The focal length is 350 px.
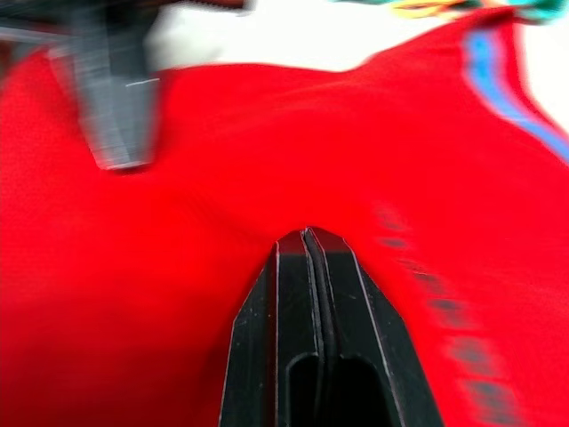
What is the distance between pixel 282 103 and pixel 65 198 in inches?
3.07

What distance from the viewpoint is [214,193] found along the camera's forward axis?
10.2 cm

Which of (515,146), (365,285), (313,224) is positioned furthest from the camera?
(515,146)

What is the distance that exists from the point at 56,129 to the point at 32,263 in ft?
0.153

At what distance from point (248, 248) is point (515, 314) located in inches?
2.81

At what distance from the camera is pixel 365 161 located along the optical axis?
0.392ft

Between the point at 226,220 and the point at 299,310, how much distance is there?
0.043 m

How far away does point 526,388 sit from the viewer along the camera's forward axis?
0.256ft

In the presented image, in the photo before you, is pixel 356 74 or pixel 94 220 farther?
pixel 356 74

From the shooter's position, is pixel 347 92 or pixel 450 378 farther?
pixel 347 92

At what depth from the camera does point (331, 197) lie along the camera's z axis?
108 millimetres

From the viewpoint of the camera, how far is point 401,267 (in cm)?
9.5

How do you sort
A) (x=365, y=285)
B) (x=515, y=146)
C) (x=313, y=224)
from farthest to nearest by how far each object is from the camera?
(x=515, y=146)
(x=313, y=224)
(x=365, y=285)

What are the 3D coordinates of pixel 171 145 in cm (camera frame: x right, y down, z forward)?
(-3.6, -2.0, 10.9)

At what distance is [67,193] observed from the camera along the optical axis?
0.318 feet

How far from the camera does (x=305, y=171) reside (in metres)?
0.112

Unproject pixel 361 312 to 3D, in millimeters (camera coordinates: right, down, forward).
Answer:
(13, 18, 63)

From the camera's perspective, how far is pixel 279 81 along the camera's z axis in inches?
5.62

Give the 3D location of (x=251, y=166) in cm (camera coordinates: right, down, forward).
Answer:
(-1.1, -1.3, 10.9)

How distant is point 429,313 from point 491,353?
0.016m

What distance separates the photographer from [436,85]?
15.8cm

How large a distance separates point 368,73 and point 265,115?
63mm

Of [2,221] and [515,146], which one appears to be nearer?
[2,221]
